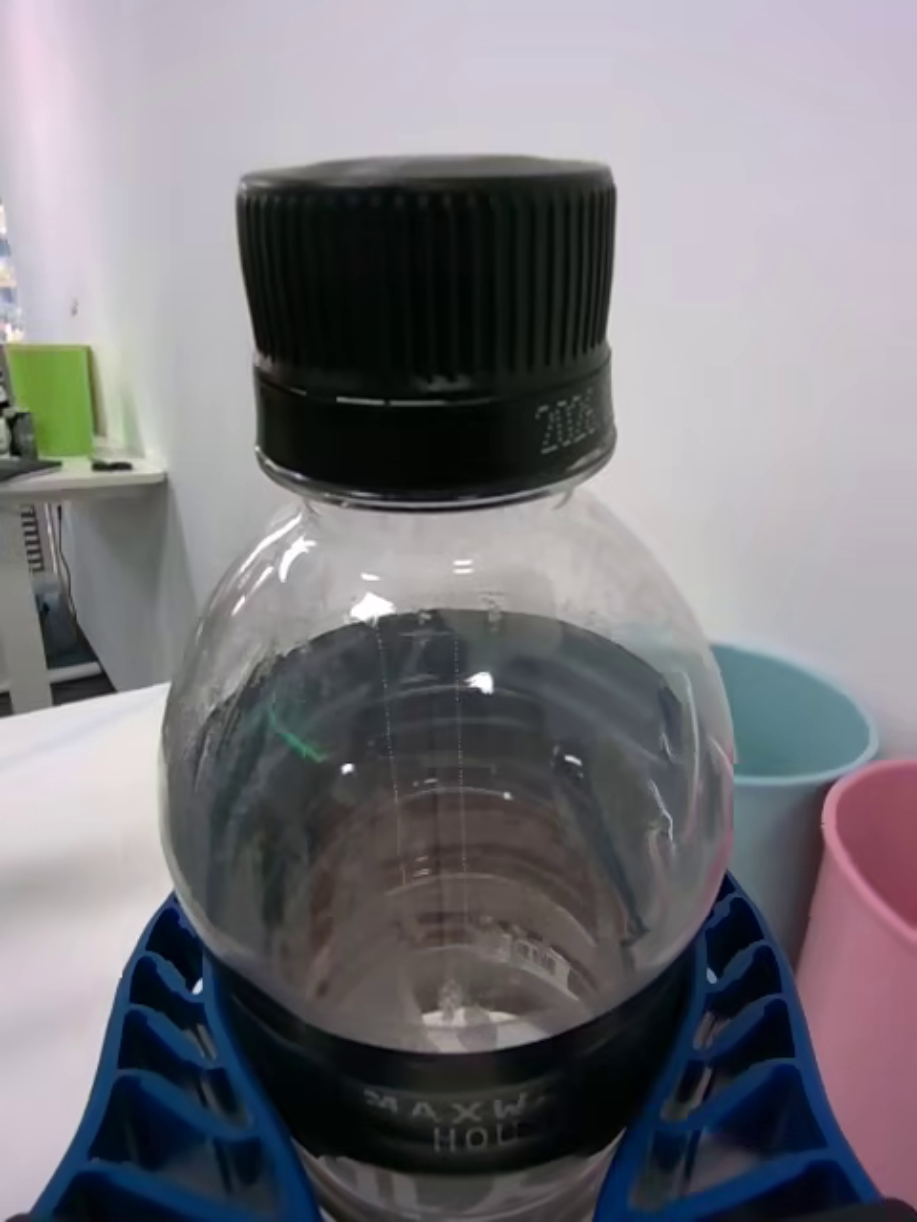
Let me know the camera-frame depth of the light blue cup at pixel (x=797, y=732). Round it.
43 cm, roughly.

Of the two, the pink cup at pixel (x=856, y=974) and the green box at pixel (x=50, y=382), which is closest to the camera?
The closer one is the pink cup.

